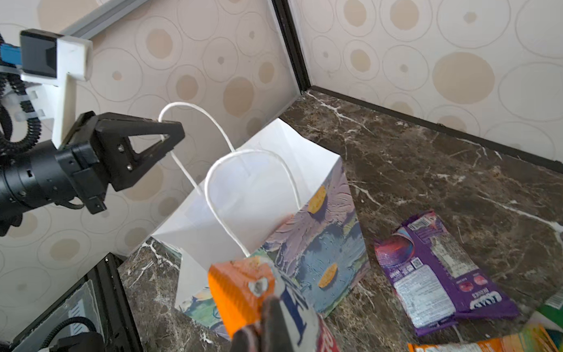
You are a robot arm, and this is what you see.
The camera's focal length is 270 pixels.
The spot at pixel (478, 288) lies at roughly 400 millimeters from the camera.
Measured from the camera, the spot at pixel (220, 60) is 681 millimeters away.
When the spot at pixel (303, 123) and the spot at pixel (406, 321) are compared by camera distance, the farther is the spot at pixel (303, 123).
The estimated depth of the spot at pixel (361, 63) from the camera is 680 millimeters.
